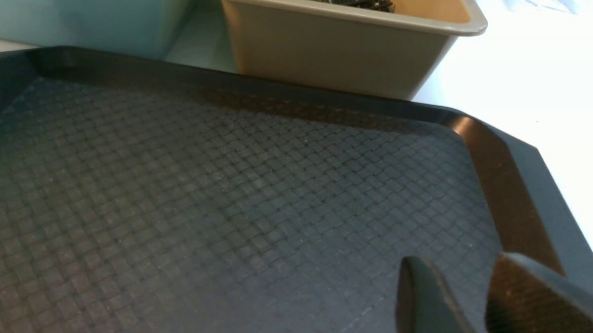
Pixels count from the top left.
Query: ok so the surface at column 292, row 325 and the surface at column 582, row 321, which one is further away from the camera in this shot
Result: That would be the surface at column 292, row 325.
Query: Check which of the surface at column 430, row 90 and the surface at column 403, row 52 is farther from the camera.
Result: The more distant is the surface at column 430, row 90.
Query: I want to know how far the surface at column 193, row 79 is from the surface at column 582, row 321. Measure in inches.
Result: Approximately 13.6 inches.
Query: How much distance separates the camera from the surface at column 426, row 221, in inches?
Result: It's about 11.4 inches away.
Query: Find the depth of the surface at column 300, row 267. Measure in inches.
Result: Somewhere near 9.9 inches.
